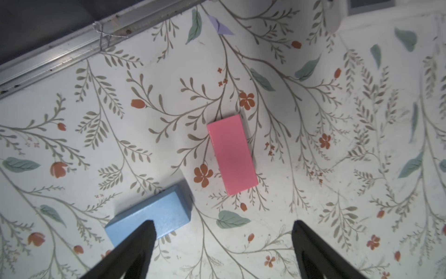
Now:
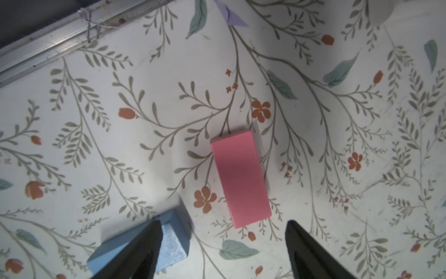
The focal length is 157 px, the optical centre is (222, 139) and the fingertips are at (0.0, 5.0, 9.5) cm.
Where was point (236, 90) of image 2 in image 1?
[226, 84]
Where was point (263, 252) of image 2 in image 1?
[254, 221]
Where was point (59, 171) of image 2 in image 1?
[80, 153]
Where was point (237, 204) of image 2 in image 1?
[230, 178]
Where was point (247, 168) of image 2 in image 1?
[237, 148]
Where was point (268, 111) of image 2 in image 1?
[252, 100]
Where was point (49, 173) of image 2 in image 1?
[71, 155]
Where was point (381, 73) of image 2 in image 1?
[339, 70]
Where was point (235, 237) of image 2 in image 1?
[229, 208]
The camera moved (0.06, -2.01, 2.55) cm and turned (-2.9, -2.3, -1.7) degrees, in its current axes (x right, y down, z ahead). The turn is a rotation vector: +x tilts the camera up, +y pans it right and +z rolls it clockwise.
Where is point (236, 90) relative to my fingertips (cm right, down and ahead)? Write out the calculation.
Match in image 1: (226, 84)
Lens distortion: small, but non-square pixels can throw off triangulation
Estimated depth ≈ 11.3 cm
Right of the camera ≈ 1.0 cm
Down from the camera ≈ -3.3 cm
From the fingertips = (right, down, depth) - fingertips = (1.0, -3.3, 11.3) - (0.0, 5.0, 9.5) = (1.0, -8.3, 1.8) cm
Between the fingers? no
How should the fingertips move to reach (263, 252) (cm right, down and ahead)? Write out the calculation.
Match in image 1: (254, 221)
Lens distortion: small
Without the rotation = (254, 221) rotated by (2.9, 2.3, 1.7) degrees = (257, 213)
Parallax in y = 213 - 252 = -39 px
Pixels from centre = 213 - 139 = 74 px
Depth = (focal length × move down - pixels from centre × move ahead) / parallax = (157 × (-2.01) - 74 × 2.55) / (-39) = (-315.57 - 188.7) / (-39) = -504.27 / (-39) = 12.9 cm
Right of the camera ≈ 3.3 cm
Down from the camera ≈ 8.7 cm
From the fingertips = (right, down, depth) - fingertips = (3.3, 8.7, 12.9) - (0.0, 5.0, 9.5) = (3.3, 3.7, 3.4) cm
Between the fingers? no
